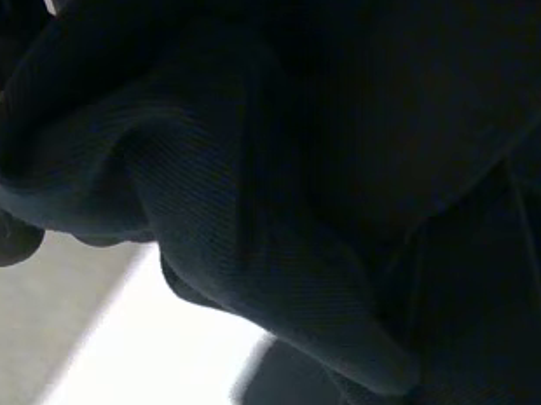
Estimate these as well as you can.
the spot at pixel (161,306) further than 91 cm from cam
No.
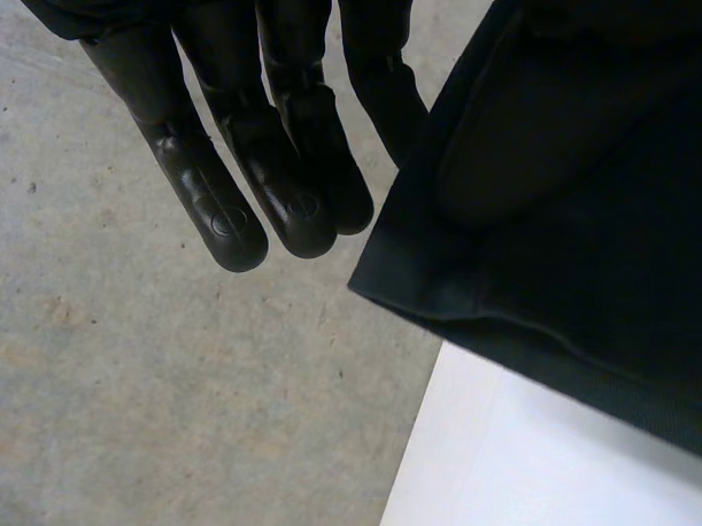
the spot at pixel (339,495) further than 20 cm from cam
Yes.
